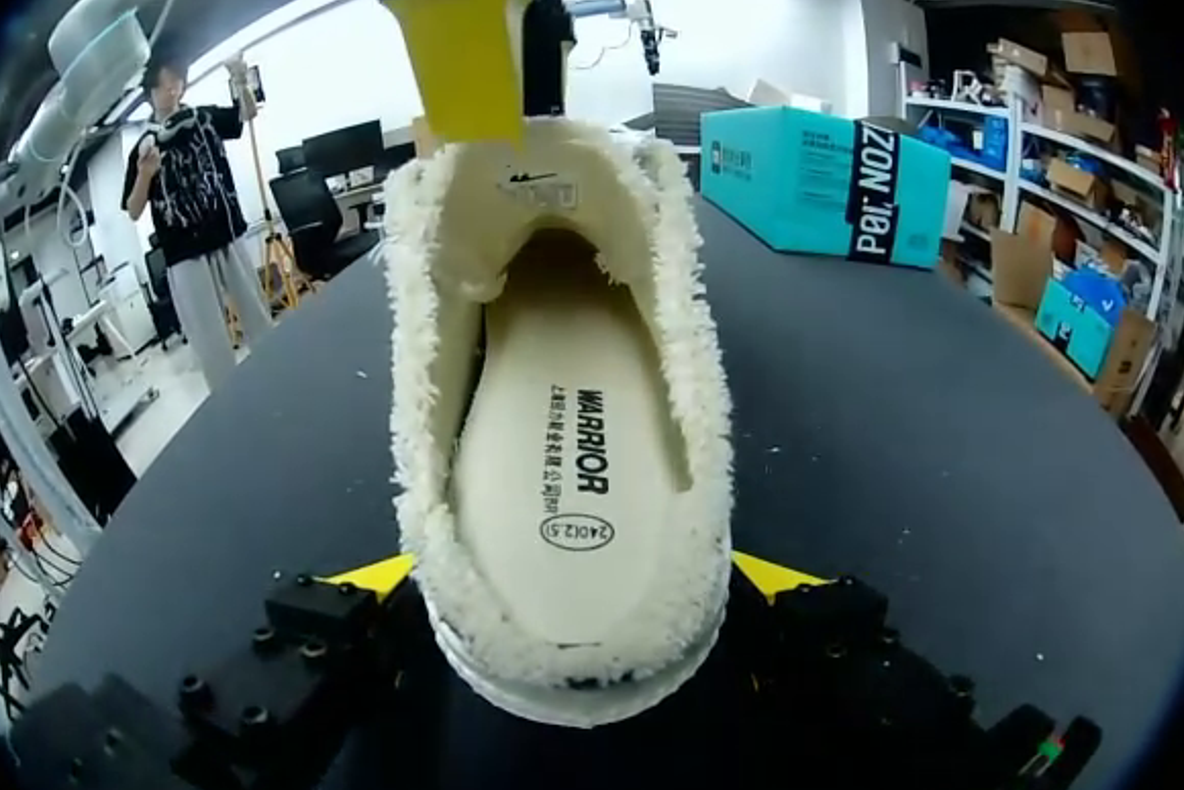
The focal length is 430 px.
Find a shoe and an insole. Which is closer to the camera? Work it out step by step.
Shoe: pixel (564, 672), depth ≈ 5.7 cm
Insole: pixel (574, 456), depth ≈ 10.6 cm
Depths: 5.7 < 10.6
Closer to the camera: shoe
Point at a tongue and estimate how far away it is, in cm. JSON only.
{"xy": [533, 203], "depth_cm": 12.5}
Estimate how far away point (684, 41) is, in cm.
233.6
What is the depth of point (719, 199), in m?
0.526
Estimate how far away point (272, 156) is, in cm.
230.1
